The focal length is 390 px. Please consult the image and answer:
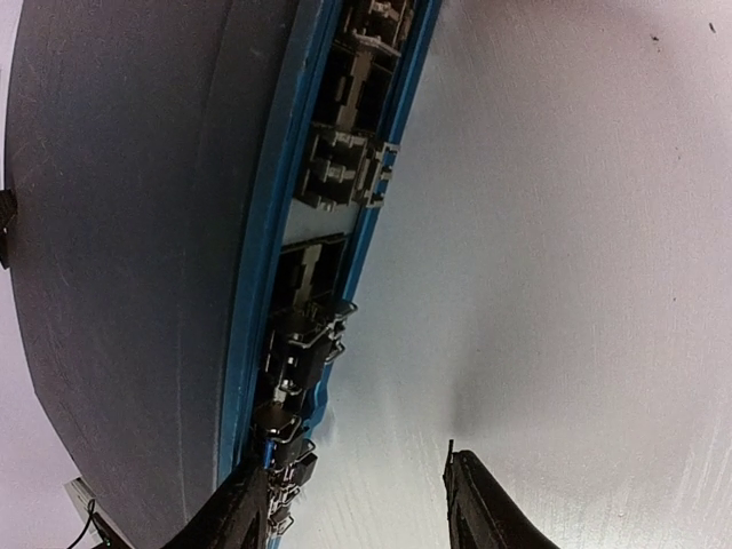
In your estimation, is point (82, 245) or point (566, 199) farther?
point (82, 245)

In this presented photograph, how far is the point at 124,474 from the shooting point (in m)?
0.152

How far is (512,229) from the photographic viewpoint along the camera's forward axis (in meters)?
0.081

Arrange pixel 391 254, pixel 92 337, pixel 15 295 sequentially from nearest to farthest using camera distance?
pixel 391 254 < pixel 92 337 < pixel 15 295

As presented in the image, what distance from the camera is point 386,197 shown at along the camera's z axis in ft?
0.315

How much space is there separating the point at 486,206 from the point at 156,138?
0.074m

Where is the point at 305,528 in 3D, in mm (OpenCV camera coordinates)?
(-23, 113, 149)

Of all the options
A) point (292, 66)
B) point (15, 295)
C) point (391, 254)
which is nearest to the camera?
point (292, 66)

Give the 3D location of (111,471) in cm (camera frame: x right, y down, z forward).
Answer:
(-13.5, 10.7, 16.7)

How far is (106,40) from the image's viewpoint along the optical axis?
0.272ft

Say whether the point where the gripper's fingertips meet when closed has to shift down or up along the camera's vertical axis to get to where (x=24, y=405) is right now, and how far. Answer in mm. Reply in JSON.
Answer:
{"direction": "down", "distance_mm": 164}

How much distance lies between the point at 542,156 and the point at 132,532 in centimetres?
29.8

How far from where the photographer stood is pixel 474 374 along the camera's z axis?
9.3 cm

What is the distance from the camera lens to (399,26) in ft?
0.190

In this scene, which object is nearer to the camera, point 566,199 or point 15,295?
point 566,199

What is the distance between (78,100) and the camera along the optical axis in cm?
9.8

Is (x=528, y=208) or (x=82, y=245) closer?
(x=528, y=208)

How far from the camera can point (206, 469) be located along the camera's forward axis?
9.4 cm

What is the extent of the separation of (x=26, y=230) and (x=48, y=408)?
18.3 cm

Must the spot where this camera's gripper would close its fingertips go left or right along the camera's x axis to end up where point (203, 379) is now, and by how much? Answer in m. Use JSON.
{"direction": "left", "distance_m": 0.034}

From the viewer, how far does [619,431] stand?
75 millimetres

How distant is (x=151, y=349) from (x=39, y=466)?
2.275 ft

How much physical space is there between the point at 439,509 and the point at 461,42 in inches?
5.17

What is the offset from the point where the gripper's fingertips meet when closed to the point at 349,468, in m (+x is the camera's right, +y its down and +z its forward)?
(-0.002, 0.014, 0.031)

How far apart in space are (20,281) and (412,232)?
0.281m

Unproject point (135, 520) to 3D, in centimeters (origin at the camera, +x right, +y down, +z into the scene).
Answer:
(-13.0, 14.3, 17.3)

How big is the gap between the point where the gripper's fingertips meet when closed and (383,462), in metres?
0.025
